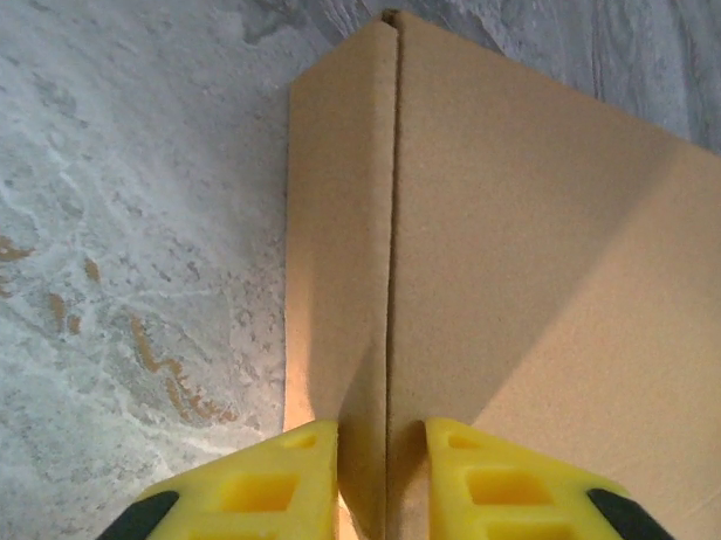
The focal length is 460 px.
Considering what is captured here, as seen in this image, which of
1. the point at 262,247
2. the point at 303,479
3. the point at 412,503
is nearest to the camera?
the point at 303,479

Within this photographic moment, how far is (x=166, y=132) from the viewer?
0.10m

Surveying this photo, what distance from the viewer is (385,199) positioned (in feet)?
0.28

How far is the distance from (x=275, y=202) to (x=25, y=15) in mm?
57

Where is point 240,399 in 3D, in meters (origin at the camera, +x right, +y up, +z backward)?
(-0.028, -0.031, -0.109)

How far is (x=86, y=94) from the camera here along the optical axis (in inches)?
3.53

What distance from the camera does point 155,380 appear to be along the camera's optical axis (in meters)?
0.10

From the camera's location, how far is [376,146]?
3.39 inches

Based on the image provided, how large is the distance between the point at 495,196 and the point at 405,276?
30mm

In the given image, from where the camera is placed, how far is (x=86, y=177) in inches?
3.54

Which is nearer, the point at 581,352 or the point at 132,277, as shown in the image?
the point at 132,277

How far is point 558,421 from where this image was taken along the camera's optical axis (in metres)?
0.12

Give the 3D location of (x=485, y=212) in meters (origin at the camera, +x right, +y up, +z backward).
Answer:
(0.027, 0.013, -0.100)

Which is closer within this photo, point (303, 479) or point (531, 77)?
point (303, 479)

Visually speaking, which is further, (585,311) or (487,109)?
(585,311)

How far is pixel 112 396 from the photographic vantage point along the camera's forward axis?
3.68 inches

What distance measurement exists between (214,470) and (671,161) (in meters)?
0.16

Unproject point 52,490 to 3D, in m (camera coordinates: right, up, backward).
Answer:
(-0.059, -0.042, -0.088)

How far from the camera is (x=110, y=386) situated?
93 millimetres

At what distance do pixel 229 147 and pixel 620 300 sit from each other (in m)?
0.12

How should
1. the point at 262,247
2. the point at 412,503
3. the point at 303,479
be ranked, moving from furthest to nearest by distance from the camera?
1. the point at 262,247
2. the point at 412,503
3. the point at 303,479

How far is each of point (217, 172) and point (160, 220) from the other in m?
0.02
